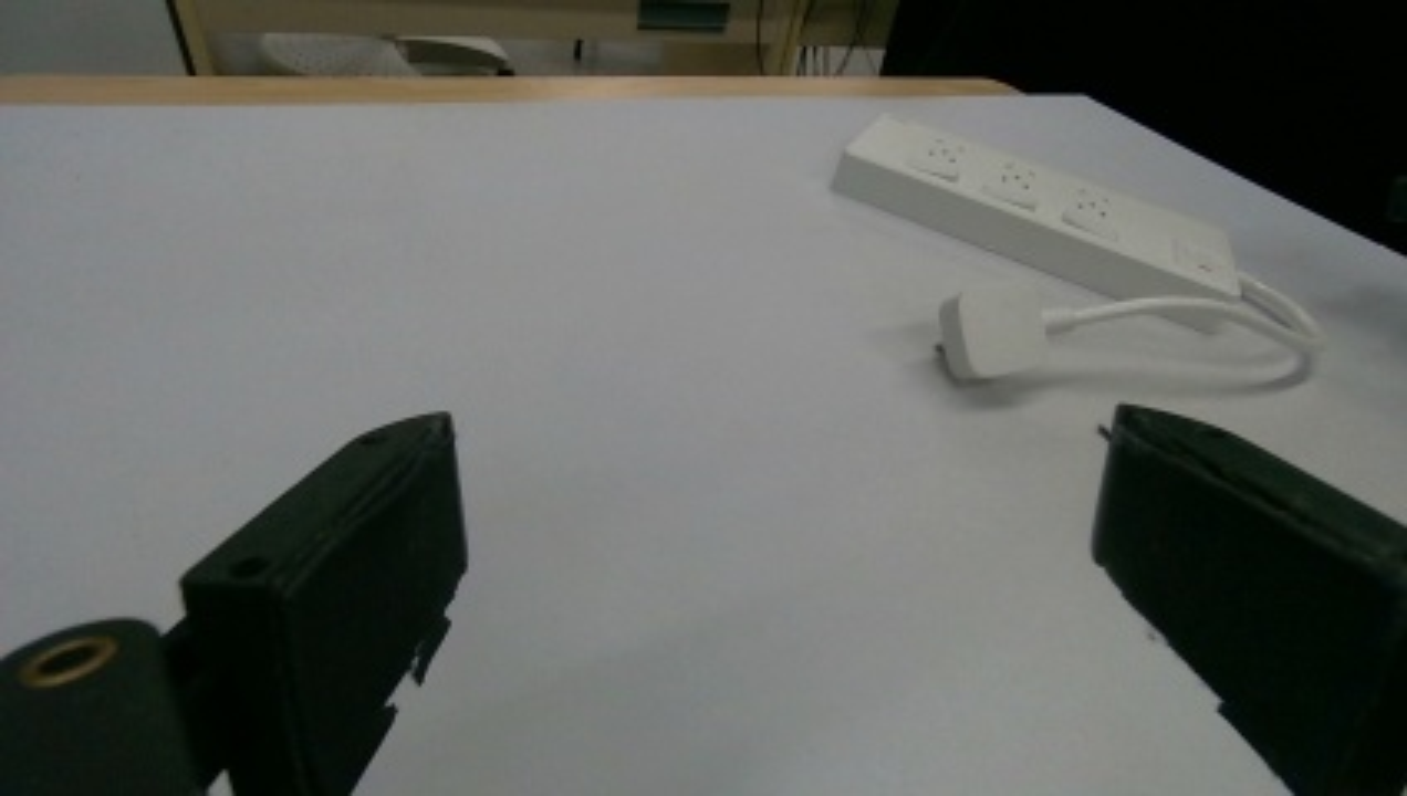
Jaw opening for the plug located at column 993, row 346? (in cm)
~4.0 centimeters.
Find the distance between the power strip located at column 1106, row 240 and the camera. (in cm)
~37.1 centimeters.
